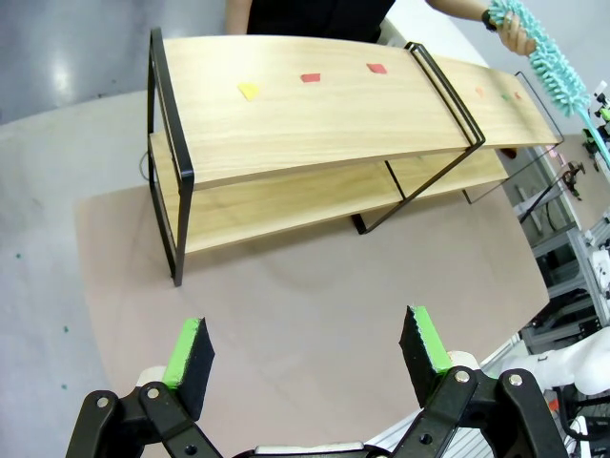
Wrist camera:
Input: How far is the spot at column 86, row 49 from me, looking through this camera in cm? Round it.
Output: about 152 cm
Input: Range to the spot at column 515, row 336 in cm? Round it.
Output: about 100 cm
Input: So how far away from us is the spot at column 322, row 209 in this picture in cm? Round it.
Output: about 54 cm
